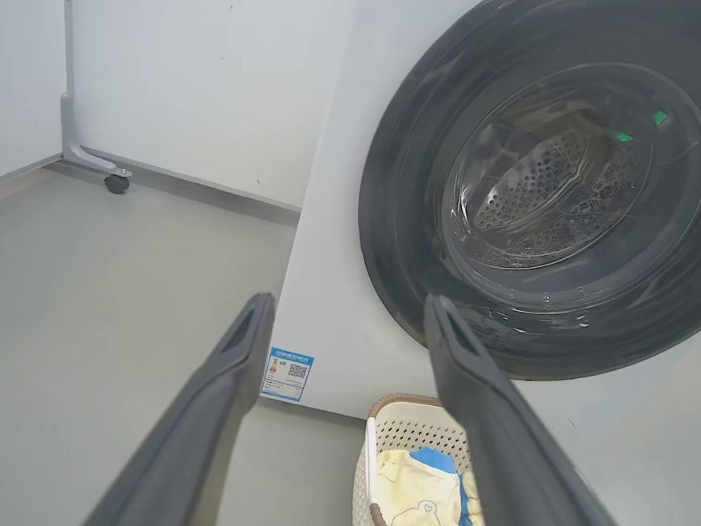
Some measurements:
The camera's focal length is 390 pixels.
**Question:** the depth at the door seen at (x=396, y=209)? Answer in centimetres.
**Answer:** Roughly 45 cm

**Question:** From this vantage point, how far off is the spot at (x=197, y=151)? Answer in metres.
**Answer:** Roughly 1.14 m

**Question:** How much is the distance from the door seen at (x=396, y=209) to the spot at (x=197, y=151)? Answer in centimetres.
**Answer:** Roughly 89 cm

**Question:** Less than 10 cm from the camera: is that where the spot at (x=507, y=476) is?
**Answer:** Yes

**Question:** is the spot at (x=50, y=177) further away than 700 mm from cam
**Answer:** Yes

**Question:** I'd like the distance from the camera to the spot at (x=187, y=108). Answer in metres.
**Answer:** Roughly 1.08 m

